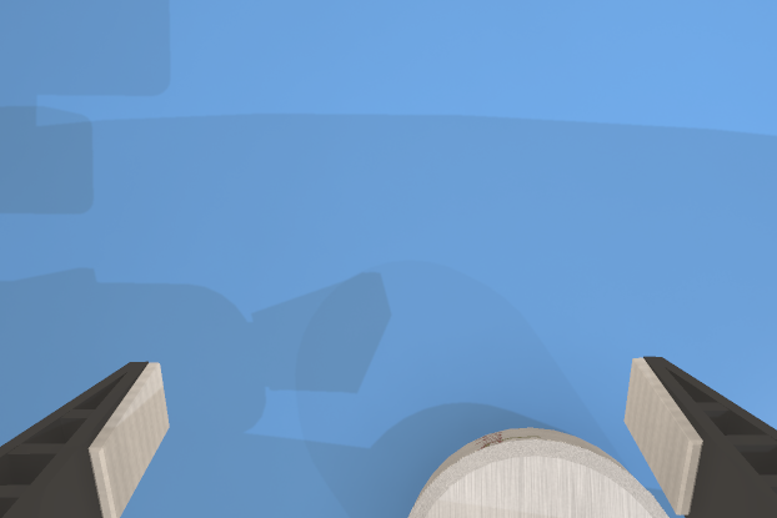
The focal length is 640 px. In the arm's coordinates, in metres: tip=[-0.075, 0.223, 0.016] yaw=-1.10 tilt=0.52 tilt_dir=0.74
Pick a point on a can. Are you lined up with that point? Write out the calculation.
Can: at (537, 517)
Where the gripper would land: (442, 369)
Offset right in the image ≈ 0.029 m
Offset up in the image ≈ -0.040 m
Image right, in the arm's axes = (cos(yaw), sin(yaw)) = (cos(-1.10), sin(-1.10)) = (0.454, -0.891)
Image up, in the arm's axes = (-sin(yaw), cos(yaw)) = (0.891, 0.454)
Move = offset right × image right + offset up × image up = 0.029 × (0.454, -0.891) + (-0.040) × (0.891, 0.454) = (-0.022, -0.044) m
Target = tip + move = (-0.075, 0.223) + (-0.022, -0.044) = (-0.097, 0.179) m
Length of the move = √((-0.022)² + (-0.044)²) = 0.049 m
Lined up (within 0.02 m)? 0.049 ≥ 0.02, so no
